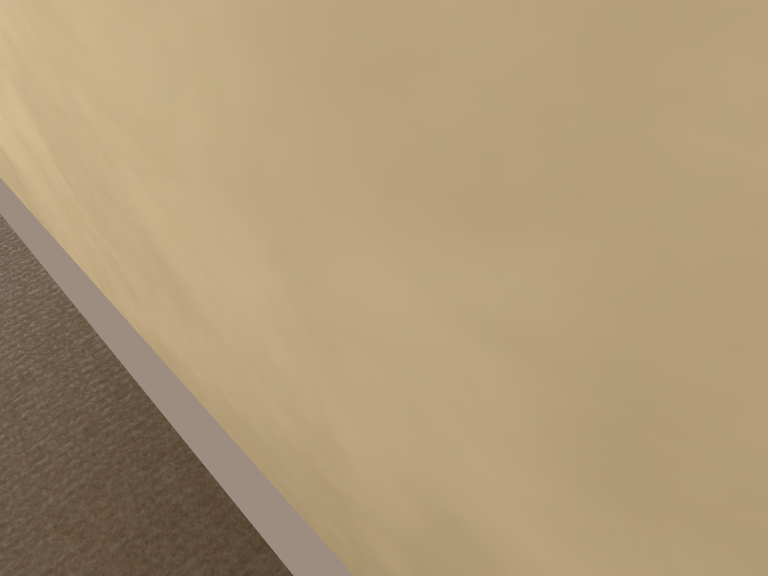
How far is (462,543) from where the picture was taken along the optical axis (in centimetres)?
56.0

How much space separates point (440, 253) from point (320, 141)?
0.10 meters

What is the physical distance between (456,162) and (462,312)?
0.315ft

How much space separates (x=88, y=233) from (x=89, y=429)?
1.308ft

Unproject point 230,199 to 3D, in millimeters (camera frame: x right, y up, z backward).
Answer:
(-130, 75, -549)

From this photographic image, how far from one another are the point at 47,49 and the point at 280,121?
513mm

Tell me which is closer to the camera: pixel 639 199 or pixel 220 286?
pixel 639 199

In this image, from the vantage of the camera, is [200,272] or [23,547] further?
[23,547]

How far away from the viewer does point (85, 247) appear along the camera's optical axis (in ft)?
4.70

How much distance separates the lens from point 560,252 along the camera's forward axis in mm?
273

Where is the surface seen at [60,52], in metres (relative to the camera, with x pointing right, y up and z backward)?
(-0.359, 0.261, -0.720)

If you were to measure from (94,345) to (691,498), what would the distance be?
4.786 ft

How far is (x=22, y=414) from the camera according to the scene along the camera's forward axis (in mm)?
1374

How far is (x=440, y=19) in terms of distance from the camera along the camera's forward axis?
25.5 centimetres

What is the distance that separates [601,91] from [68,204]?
1279mm

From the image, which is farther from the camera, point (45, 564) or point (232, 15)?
point (45, 564)

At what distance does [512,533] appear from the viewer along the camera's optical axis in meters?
0.47

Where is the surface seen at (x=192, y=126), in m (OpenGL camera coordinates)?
(-0.155, 0.131, -0.527)

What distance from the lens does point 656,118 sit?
206mm

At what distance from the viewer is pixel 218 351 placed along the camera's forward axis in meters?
0.92

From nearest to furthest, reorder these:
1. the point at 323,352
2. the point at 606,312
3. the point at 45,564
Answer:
1. the point at 606,312
2. the point at 323,352
3. the point at 45,564

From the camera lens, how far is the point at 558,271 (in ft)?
0.92

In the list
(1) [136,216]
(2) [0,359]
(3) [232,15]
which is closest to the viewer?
(3) [232,15]
